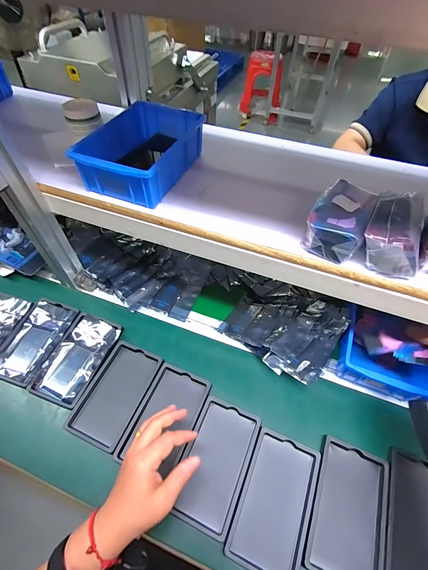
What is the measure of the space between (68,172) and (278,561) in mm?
631

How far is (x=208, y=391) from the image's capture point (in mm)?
470

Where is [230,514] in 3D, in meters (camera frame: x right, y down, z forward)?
(0.023, 0.309, 0.379)

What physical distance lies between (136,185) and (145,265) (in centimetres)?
25.7

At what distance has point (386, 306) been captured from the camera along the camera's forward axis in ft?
1.274

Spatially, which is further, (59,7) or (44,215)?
(59,7)

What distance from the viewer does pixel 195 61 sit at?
143.4 cm

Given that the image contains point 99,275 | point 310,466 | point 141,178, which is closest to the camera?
point 141,178

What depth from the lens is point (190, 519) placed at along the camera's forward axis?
1.233 ft

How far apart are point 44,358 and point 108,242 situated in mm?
270

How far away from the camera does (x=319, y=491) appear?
1.278 feet

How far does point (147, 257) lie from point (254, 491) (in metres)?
0.464

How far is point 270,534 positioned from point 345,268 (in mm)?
362

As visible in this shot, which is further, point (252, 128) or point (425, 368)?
point (252, 128)

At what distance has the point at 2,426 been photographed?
44.1 centimetres

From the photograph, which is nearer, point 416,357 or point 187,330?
point 416,357

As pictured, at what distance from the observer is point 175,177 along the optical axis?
43.5cm

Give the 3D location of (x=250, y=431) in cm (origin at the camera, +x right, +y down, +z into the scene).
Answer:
(5.7, 22.8, 43.7)

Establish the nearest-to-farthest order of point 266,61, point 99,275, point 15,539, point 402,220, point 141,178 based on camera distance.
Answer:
point 402,220, point 141,178, point 99,275, point 15,539, point 266,61

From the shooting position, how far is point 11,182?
1.299 feet

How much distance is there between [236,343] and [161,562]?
334mm

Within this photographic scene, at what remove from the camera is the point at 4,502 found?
3.138 feet

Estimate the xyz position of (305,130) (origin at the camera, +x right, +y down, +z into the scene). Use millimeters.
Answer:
(810, -1367, 2493)
